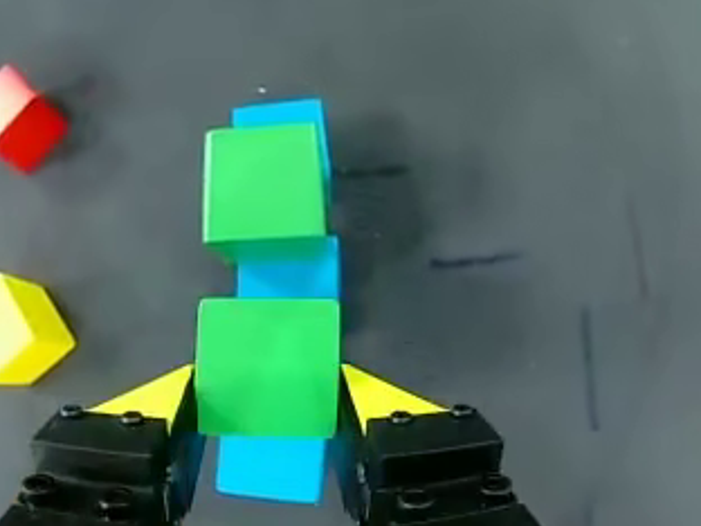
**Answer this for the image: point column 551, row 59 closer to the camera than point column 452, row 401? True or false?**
False

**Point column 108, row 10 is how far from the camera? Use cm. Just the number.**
19

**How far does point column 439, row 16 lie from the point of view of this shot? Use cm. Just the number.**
19

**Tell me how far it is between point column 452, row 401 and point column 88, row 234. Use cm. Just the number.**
15

